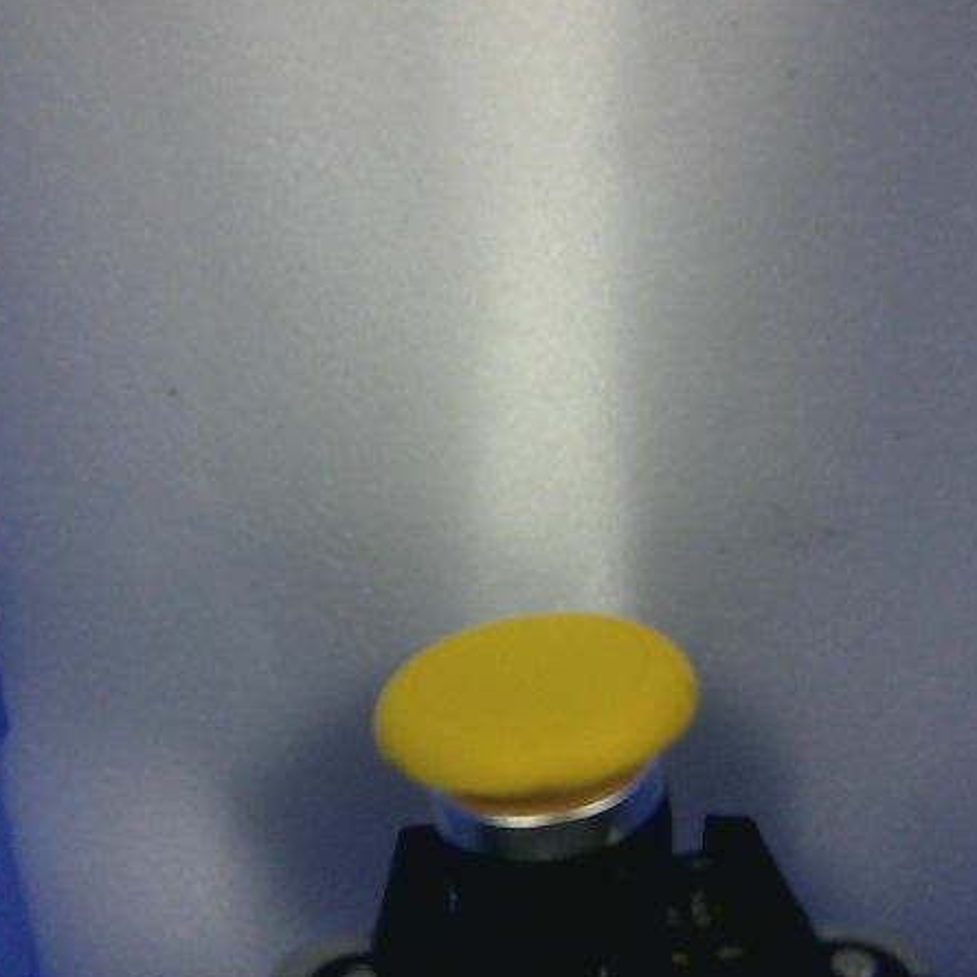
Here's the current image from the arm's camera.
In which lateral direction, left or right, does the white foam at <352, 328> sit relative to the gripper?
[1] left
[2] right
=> 1
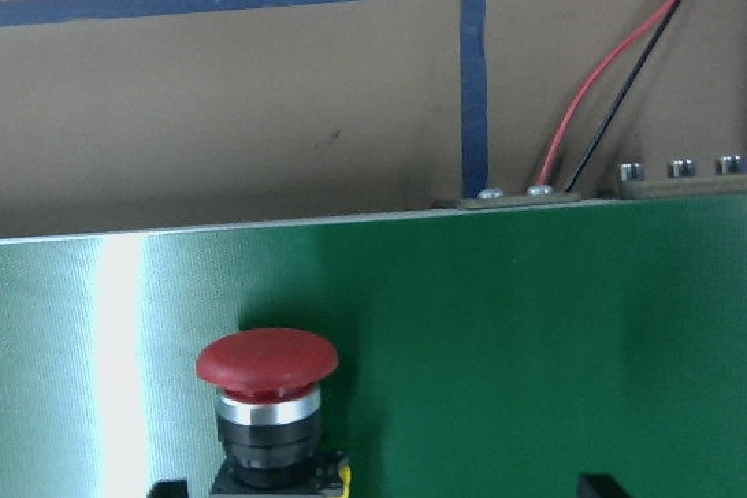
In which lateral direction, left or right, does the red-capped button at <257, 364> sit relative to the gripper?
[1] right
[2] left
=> 2
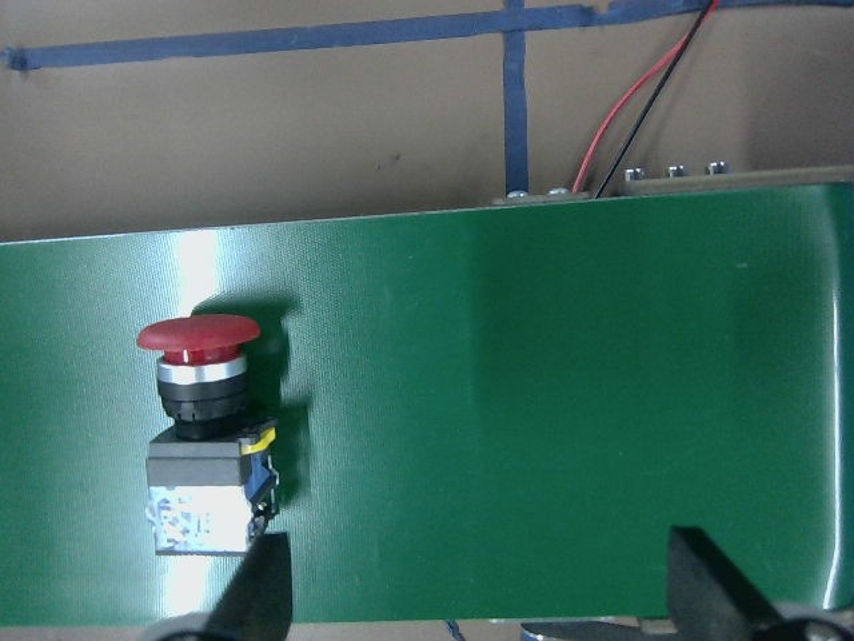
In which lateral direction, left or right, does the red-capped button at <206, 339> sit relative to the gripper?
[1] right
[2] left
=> 2
